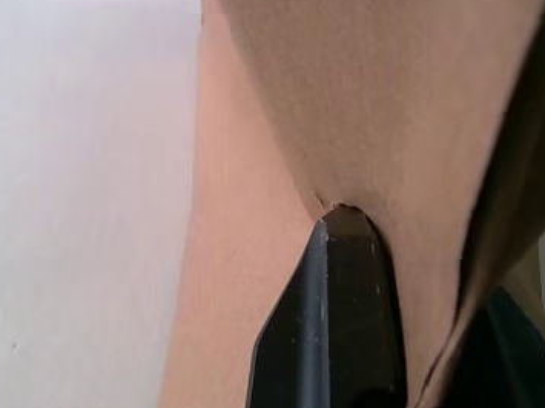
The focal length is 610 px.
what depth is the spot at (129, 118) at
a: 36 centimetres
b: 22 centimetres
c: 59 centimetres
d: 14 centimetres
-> b
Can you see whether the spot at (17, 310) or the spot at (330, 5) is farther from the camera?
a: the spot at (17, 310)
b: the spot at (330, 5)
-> a
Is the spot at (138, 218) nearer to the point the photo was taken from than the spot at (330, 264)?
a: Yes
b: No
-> b
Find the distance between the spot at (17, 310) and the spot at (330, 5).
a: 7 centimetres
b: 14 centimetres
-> b
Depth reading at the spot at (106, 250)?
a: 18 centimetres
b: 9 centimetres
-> a
